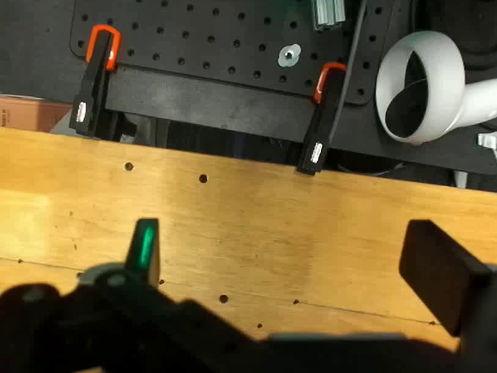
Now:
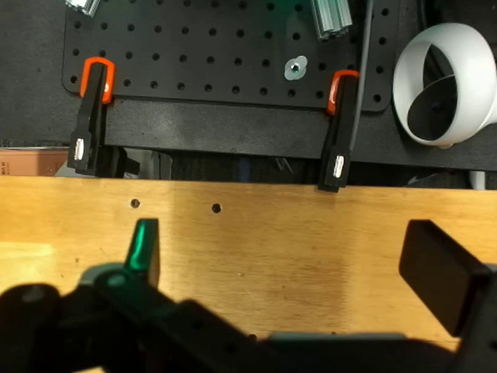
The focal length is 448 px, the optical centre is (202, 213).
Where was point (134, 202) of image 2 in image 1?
[128, 165]
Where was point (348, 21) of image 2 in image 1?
[342, 17]
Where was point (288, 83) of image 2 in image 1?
[280, 69]
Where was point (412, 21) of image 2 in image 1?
[402, 22]
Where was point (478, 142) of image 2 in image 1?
[447, 142]
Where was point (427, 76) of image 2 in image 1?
[409, 76]
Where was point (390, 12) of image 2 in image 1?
[383, 11]
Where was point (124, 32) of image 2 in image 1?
[132, 3]
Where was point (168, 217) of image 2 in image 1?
[158, 182]
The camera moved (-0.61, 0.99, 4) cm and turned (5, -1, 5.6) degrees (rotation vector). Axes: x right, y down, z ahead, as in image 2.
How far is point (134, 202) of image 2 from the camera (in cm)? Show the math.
Match in image 1: (128, 165)
Lens distortion: small
Without the rotation = (128, 165) rotated by (-5, 1, -5.6) degrees = (134, 211)
Parallax in y = 211 − 202 = 9 px, too small to triangulate
Estimated depth ≈ 45.8 cm
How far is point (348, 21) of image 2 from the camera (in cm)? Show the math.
Match in image 1: (342, 17)
Lens distortion: small
Without the rotation = (342, 17) rotated by (-5, 1, -5.6) degrees = (328, 49)
Parallax in y = 49 − 21 = 28 px
Pixels from centre = 49 − 213 = -164 px
Depth = (focal length × move down − pixels from centre × move ahead) / parallax = (448 × 0.99 − (-164) × 4) / 28 = (443.52 − (-656)) / 28 = 1099.52 / 28 = 39.3 cm
